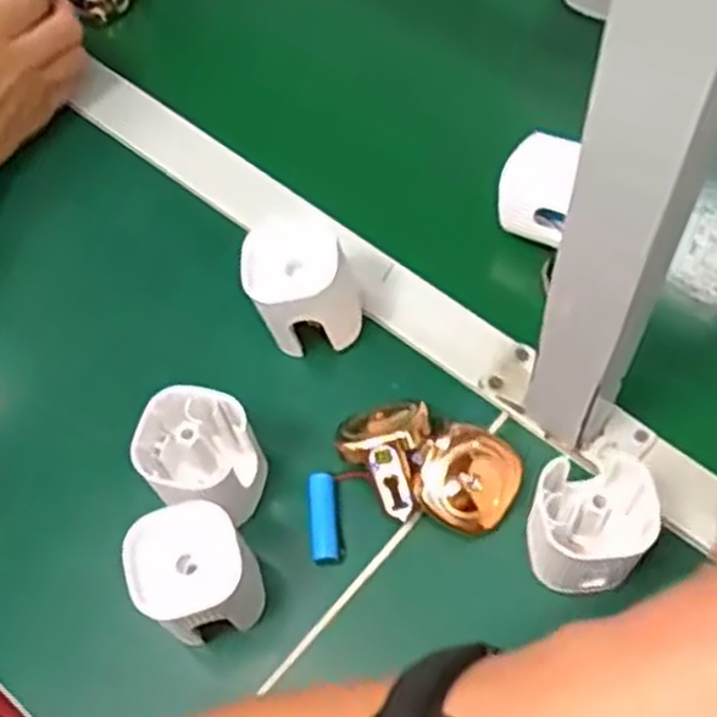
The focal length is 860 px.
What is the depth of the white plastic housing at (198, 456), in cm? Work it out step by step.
Endpoints: (133, 432), (268, 474)
True size ≈ 7.5 cm
Size in the image = √((268 - 133)² + (474 - 432)²) = 141 px
Depth = focal length · true size / size in the image = 860 · 7.5 / 141 = 45.7 cm
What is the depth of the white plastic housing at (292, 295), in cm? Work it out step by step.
Endpoints: (301, 218), (301, 358)
True size ≈ 8.2 cm
Size in the image = 358 - 218 = 140 px
Depth = focal length · true size / size in the image = 860 · 8.2 / 140 = 50.4 cm
